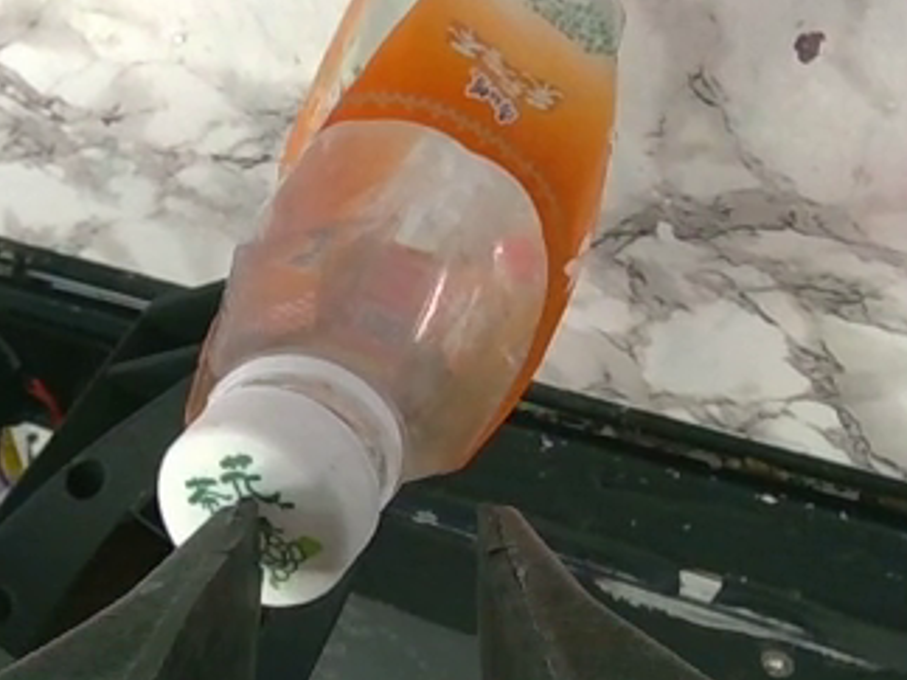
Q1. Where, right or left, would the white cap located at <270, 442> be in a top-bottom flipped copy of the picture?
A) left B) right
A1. A)

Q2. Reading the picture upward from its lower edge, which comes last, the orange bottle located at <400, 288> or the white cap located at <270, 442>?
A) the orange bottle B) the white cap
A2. A)

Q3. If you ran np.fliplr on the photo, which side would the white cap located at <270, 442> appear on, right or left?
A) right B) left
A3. A)

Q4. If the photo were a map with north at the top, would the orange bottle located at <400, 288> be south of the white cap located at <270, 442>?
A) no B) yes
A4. A)

